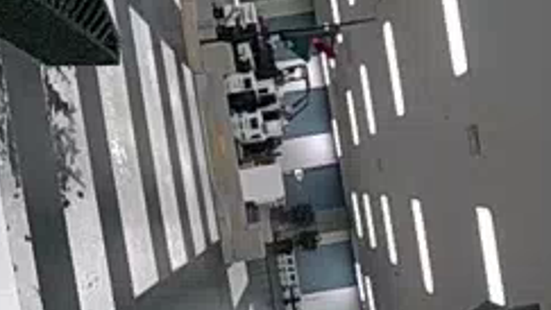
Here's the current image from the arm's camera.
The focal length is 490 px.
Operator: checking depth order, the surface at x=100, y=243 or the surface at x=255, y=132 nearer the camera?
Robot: the surface at x=100, y=243
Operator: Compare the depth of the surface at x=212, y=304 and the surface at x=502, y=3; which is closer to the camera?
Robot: the surface at x=502, y=3
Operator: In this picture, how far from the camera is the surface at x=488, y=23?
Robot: around 3.60 m
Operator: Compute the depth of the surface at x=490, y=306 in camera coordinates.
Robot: around 1.79 m
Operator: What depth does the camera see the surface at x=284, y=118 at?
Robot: around 10.48 m
